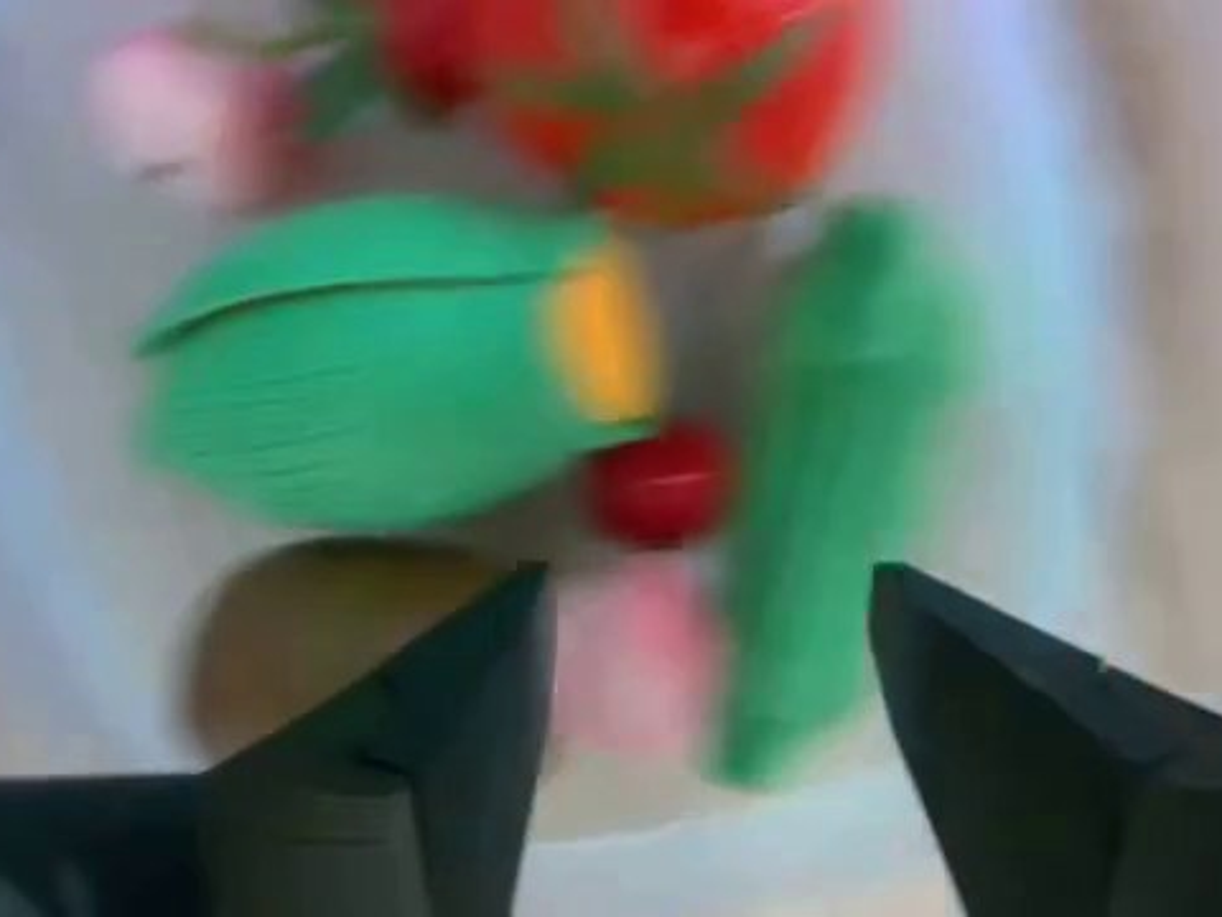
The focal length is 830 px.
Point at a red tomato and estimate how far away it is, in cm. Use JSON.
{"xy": [678, 100], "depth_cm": 10.1}
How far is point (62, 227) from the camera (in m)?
0.166
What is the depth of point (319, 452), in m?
0.117
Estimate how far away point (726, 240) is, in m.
0.144
